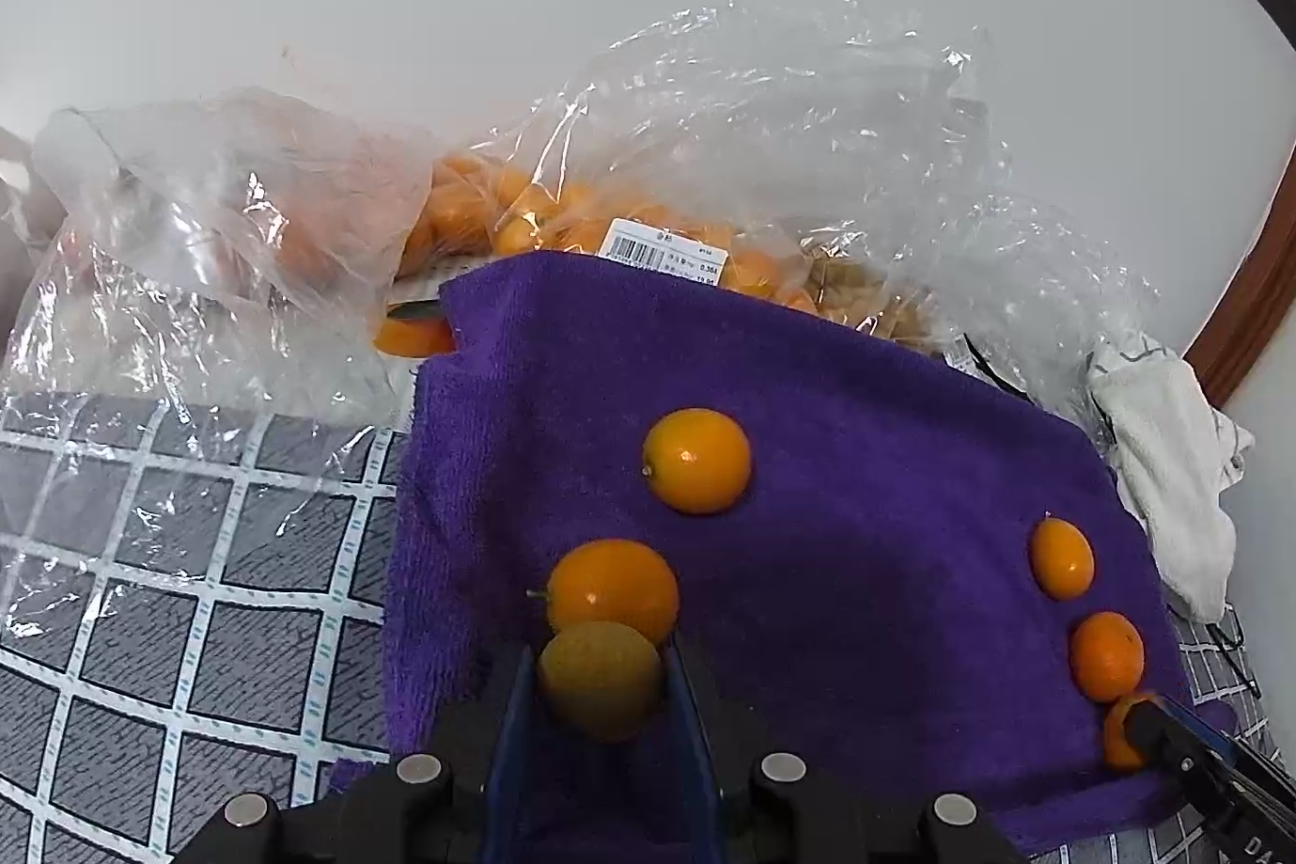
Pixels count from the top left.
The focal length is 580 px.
1. From the camera's view, does the purple towel at (866, 599) sit to the right or to the left of the yellow-green fruit at (599, 671)? Answer in JSON.
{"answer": "right"}
2. relative to the camera, is the purple towel at (866, 599) farther or closer than the yellow-green fruit at (599, 671)? Answer in JSON.
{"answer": "farther"}
3. Is the yellow-green fruit at (599, 671) over 1 cm across? Answer in JSON.
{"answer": true}
